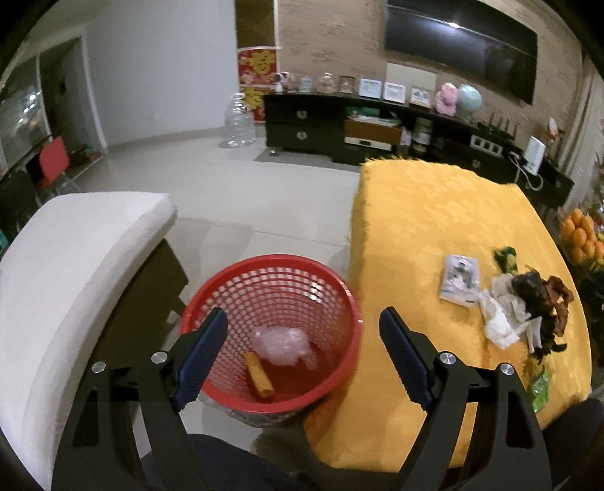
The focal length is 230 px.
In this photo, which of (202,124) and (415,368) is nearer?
(415,368)

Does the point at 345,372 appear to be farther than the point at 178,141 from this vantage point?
No

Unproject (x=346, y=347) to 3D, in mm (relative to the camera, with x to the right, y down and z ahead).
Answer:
(49, 107, 243)

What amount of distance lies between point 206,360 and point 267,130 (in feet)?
4.929

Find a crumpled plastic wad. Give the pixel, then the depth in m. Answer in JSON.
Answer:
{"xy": [283, 343], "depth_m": 0.344}

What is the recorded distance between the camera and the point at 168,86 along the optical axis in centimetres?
158.4

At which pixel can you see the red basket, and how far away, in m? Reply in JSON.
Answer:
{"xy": [341, 298], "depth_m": 0.272}

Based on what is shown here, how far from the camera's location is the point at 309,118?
123.1cm

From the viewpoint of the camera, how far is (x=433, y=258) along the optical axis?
0.323 metres

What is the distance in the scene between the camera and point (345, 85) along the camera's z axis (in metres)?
1.100

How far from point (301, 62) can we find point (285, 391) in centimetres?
188.3

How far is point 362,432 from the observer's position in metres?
0.170

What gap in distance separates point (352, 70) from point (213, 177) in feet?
4.043

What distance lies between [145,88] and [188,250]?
7.308ft

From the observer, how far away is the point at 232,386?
278 millimetres

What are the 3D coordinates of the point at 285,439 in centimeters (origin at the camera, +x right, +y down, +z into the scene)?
(-4.0, 45.4, 43.1)

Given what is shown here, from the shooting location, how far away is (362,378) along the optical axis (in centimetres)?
21.0

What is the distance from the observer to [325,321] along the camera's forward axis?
0.328 m

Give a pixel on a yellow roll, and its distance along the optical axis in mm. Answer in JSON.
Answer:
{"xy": [259, 379], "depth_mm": 321}

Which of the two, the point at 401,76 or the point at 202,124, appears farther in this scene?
the point at 202,124
